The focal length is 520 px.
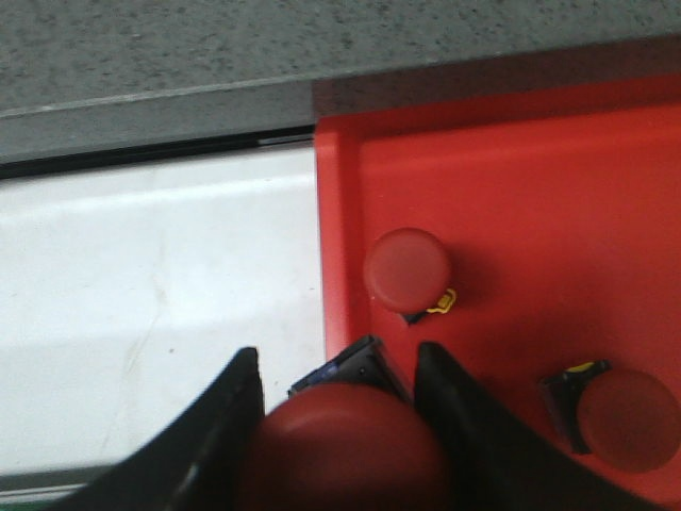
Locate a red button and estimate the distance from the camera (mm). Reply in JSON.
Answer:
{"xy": [346, 441], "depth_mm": 84}

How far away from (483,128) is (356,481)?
0.878 feet

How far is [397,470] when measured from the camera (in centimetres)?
8.2

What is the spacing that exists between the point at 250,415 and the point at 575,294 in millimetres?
241

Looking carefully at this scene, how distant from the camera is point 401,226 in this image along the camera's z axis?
307mm

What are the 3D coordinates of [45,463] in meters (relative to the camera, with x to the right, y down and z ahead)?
(-0.164, 0.124, 0.297)

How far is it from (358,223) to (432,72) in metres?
0.097

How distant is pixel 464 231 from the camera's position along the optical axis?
302mm

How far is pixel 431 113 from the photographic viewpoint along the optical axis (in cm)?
29.1

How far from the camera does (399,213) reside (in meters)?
0.309

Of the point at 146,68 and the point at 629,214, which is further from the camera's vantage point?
the point at 629,214

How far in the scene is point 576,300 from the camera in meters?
0.286

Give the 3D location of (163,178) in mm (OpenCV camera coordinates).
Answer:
(-111, -41, 335)

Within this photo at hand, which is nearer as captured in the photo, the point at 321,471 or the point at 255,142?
the point at 321,471

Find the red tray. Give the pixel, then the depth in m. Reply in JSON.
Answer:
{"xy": [553, 181], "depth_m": 0.304}

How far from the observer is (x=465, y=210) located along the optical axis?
0.305 m

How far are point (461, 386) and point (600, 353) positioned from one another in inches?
8.74

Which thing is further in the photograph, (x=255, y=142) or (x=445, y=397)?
(x=255, y=142)

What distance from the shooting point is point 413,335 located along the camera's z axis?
0.292 meters
